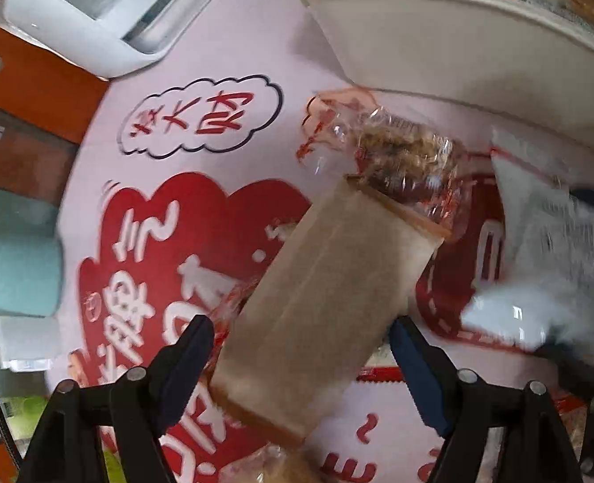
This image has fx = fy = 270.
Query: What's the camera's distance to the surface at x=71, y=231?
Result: 27.7 cm
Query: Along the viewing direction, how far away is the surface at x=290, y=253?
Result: 11.2 cm
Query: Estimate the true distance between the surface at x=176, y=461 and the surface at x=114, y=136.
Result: 36.3 cm
